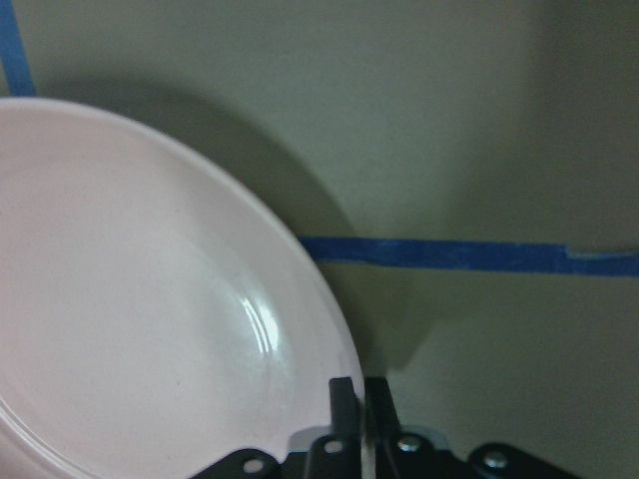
Q1. what's the real distance the spot at pixel (533, 292) to the spot at pixel (294, 314)
In cm, please. Use a full sentence.
A1. In the real scene, the spot at pixel (533, 292) and the spot at pixel (294, 314) are separated by 8.1 cm, point to point.

Q2. Depth comparison between the spot at pixel (319, 412) and the spot at pixel (605, 184): which is farther? Use a full sentence.
A2. Between the spot at pixel (319, 412) and the spot at pixel (605, 184), the one lying at greater depth is the spot at pixel (319, 412).

Q3. what is distance of the spot at pixel (294, 314) to the camera
In cm, please. Use a full sentence.
A3. From the look of it, the spot at pixel (294, 314) is 16.6 cm from the camera.

Q4. Under 10 cm from the camera, the spot at pixel (533, 292)? (Y/N)
A4. N

Q5. So how far away from us is the spot at pixel (26, 62) in this picture (cm)? Use a full sentence.
A5. Measured from the camera, the spot at pixel (26, 62) is 15.6 cm away.

Q6. Estimate how far from the lens the spot at pixel (424, 328) is. In cm, please. Use a full sentence.
A6. The depth at the spot at pixel (424, 328) is 16.6 cm.

